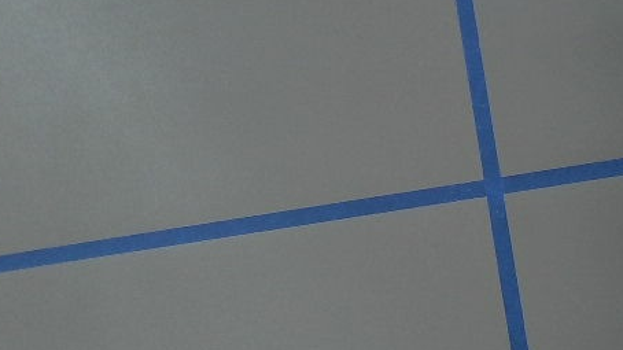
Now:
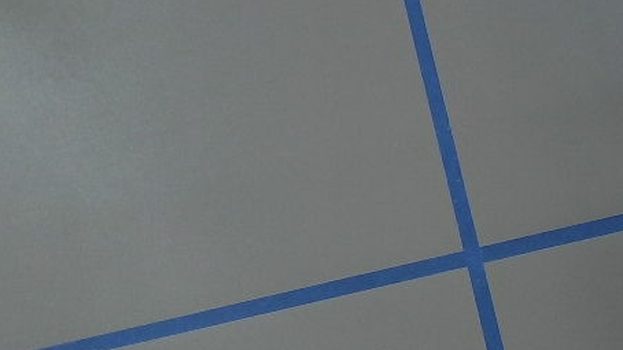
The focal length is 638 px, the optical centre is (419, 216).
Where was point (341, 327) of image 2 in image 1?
[351, 249]
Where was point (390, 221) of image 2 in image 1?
[410, 143]
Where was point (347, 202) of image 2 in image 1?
[366, 120]
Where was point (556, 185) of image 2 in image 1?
[586, 118]
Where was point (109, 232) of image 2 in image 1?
[113, 134]
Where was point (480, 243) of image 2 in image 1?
[502, 173]
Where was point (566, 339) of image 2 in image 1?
[582, 278]
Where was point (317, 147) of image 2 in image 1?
[338, 59]
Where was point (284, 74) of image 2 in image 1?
out of view
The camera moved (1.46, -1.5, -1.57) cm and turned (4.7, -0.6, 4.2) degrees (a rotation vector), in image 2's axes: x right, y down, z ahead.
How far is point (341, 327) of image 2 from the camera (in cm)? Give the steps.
Match in image 1: (351, 249)
Lens distortion: small
Corrected for the turn = (351, 249) rotated by (-4.7, 0.6, -4.2) degrees = (362, 306)
Shift in x = 362 − 341 = 21 px
Pixels from centre = 362 − 419 = -57 px
Depth = (focal length × move right − pixels from centre × move ahead) / shift = (638 × 1.46 − (-57) × (-1.57)) / 21 = (931.48 − 89.49) / 21 = 841.99 / 21 = 40.1 cm
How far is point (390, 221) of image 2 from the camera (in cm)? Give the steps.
Match in image 1: (410, 143)
Lens distortion: small
Corrected for the turn = (410, 143) rotated by (-4.7, 0.6, -4.2) degrees = (413, 196)
Shift in y = 196 − 221 = -25 px
Pixels from centre = 196 − 216 = -20 px
Depth = (focal length × move down − pixels from centre × move ahead) / shift = (638 × (-1.5) − (-20) × (-1.57)) / (-25) = (-957 − 31.4) / (-25) = -988.4 / (-25) = 39.5 cm
